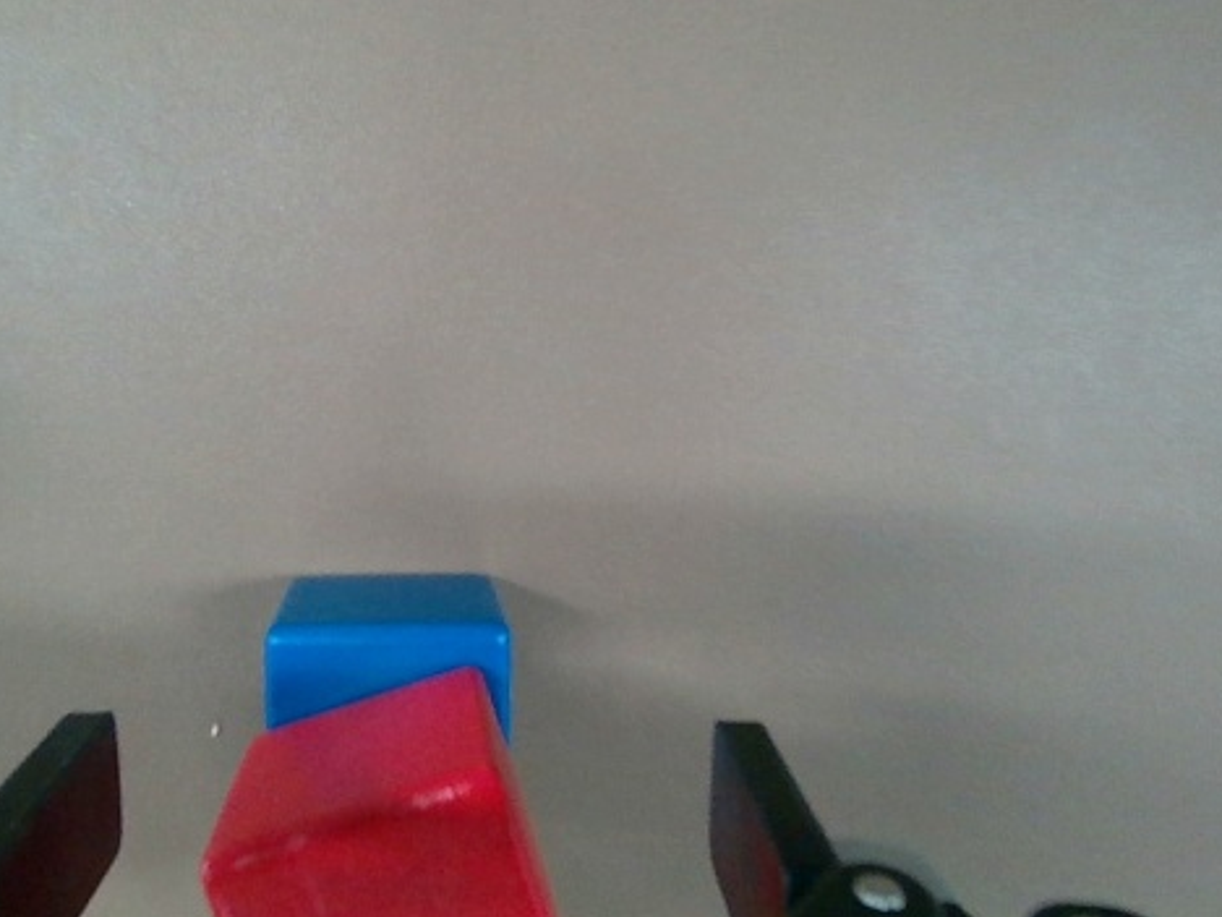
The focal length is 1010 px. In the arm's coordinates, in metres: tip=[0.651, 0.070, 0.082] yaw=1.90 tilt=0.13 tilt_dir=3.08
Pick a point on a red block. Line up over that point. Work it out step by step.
Red block: pixel (395, 858)
Going straight down, the gripper lands at: (425, 742)
Offset right in the picture ≈ -0.005 m
Offset up in the picture ≈ -0.013 m
Picture right, in the arm's axes = (cos(yaw), sin(yaw)) = (cos(1.90), sin(1.90)) = (-0.323, 0.946)
Picture up, in the arm's axes = (-sin(yaw), cos(yaw)) = (-0.946, -0.323)
Move = offset right * picture right + offset up * picture up = -0.005 * (-0.323, 0.946) + (-0.013) * (-0.946, -0.323) = (0.014, -0.001) m
Goal = tip + move = (0.651, 0.070) + (0.014, -0.001) = (0.665, 0.069) m
Length of the move = sqrt(0.014^2 + (-0.001)^2) = 0.014 m
Lined up already (within 0.02 m)? 0.014 < 0.02, so yes
